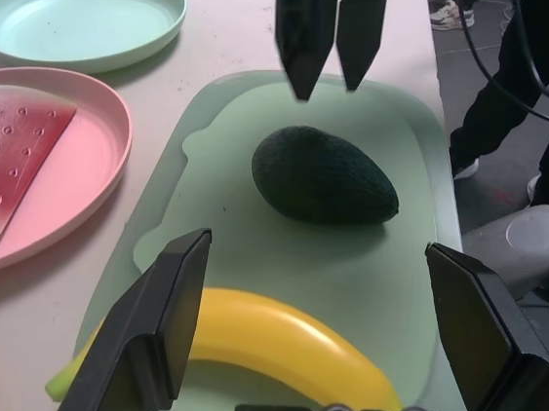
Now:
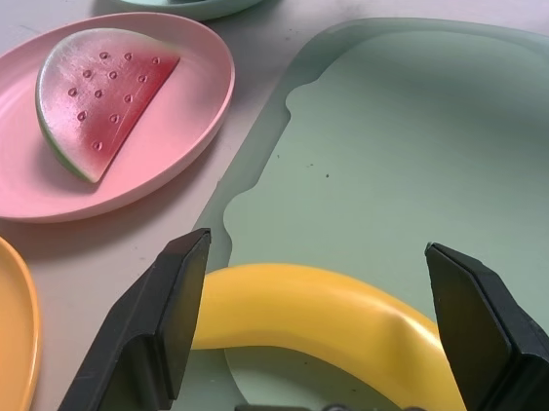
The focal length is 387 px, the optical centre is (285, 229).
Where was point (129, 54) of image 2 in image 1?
[23, 109]
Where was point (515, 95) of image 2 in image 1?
[370, 133]
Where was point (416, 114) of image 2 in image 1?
hidden
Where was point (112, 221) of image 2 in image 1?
[20, 271]
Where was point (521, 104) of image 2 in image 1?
[375, 140]
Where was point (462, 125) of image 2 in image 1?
hidden
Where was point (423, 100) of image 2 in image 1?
hidden
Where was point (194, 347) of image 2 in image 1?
hidden
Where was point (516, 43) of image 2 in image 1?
[368, 90]
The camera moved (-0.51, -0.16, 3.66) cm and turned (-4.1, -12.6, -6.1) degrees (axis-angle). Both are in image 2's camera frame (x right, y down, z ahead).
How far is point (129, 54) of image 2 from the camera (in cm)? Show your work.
Same point in image 1: (23, 109)
Lens distortion: small
Corrected for the turn = (23, 109) rotated by (4.1, 12.6, 6.1) degrees = (141, 72)
Disparity in y = 72 - 54 = 18 px
Pixels from centre = 72 - 229 = -157 px
Depth = (focal length · move down - pixels from centre · move ahead) / disparity = (387 · (-0.16) - (-157) · 3.66) / 18 = (-61.92 - (-574.62)) / 18 = 512.7 / 18 = 28.5 cm
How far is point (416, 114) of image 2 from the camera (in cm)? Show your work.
Same point in image 1: hidden, so can't triangulate
Depth by eye ≈ 25.6 cm
